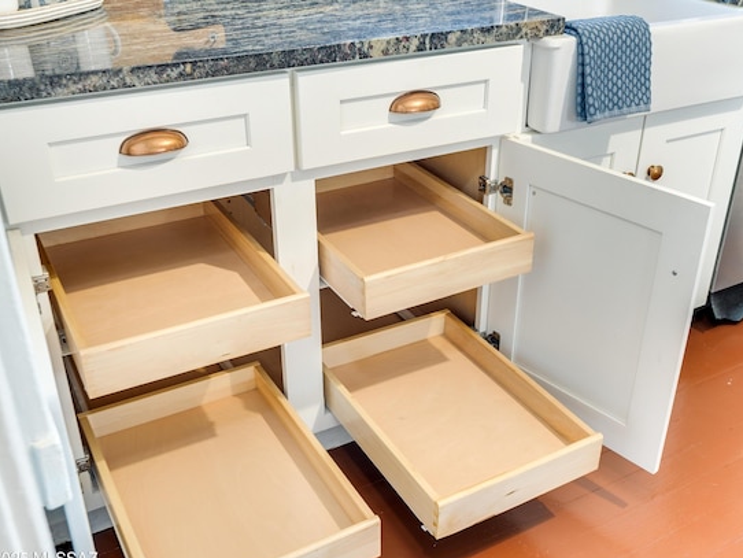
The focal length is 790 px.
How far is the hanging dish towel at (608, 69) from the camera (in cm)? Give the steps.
Opposite edges: (607, 17), (607, 118)
Actual span ≈ 19.7 cm
Span in the image = 118 - 17 = 101 px
Distance = focal length · actual span / span in the image = 790 · 19.7 / 101 = 154.1 cm
